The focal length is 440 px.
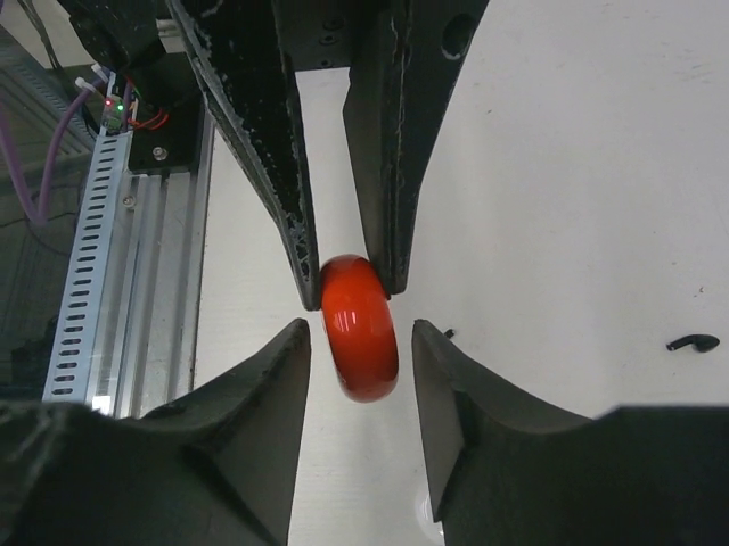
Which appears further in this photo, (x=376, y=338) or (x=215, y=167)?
(x=215, y=167)

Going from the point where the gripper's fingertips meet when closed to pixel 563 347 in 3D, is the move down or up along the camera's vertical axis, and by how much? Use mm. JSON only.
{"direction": "down", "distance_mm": 38}

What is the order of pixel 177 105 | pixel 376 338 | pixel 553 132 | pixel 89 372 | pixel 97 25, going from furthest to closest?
pixel 177 105
pixel 553 132
pixel 89 372
pixel 97 25
pixel 376 338

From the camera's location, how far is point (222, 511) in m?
0.06

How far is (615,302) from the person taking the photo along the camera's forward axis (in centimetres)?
35.0

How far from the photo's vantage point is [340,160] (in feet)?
1.37

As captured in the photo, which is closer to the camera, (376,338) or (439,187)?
(376,338)

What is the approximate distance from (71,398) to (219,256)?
168 mm

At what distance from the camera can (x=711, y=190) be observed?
37.5 centimetres

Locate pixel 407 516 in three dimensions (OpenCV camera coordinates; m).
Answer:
(0.029, 0.171, 0.311)

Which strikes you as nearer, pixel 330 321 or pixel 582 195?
pixel 330 321

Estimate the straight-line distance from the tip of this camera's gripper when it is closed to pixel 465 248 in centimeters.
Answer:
24.6

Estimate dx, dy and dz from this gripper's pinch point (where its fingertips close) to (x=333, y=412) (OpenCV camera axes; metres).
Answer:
(-0.024, 0.087, 0.191)

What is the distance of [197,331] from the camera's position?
0.38 m

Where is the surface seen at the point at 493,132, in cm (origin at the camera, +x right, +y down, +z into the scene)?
(12.0, -13.5, 41.4)

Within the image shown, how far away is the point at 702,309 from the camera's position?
13.46 inches

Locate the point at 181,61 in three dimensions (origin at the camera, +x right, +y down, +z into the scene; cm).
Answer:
(-17.8, -20.7, 42.4)

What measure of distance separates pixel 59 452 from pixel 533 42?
522 millimetres

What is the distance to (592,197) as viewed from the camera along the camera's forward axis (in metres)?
0.38

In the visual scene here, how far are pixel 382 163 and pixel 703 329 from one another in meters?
0.35

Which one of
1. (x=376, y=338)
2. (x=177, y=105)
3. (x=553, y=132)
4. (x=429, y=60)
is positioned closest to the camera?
(x=429, y=60)

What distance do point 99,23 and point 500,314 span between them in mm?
388

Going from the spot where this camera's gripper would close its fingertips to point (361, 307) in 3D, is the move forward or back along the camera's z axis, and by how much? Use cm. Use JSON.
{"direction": "back", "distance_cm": 2.1}

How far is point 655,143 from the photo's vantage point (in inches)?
15.56

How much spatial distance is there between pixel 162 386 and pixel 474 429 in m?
0.35

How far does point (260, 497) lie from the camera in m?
0.07

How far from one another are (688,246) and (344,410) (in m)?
0.31
